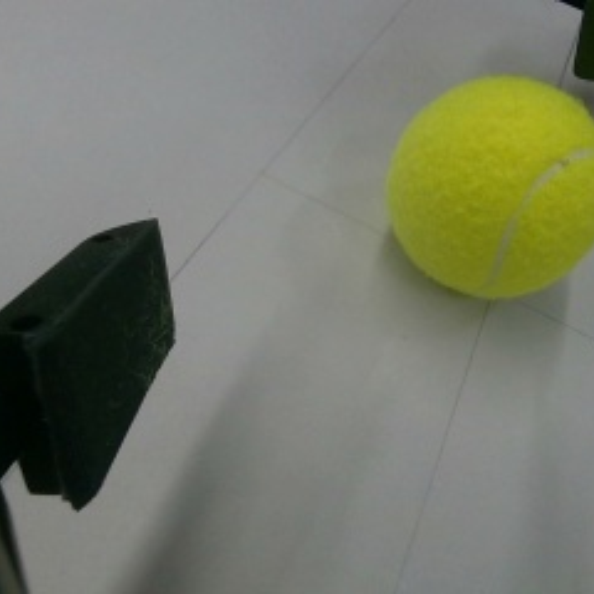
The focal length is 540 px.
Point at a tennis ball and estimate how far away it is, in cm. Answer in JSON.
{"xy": [498, 179], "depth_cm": 13.7}
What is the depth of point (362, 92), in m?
0.238
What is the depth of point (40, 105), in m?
0.187
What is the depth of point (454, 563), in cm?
13.4
